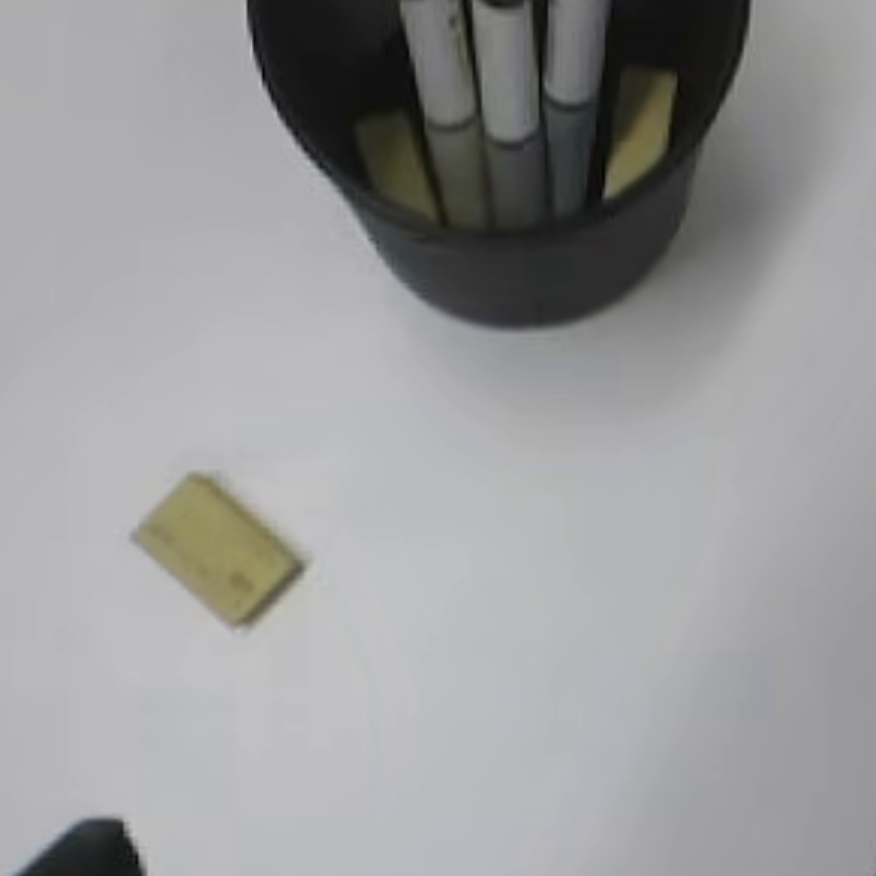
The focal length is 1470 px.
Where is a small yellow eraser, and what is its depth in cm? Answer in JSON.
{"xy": [233, 564], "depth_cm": 33.2}
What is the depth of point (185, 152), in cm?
33.7
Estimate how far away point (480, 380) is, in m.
0.336
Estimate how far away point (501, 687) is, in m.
0.339
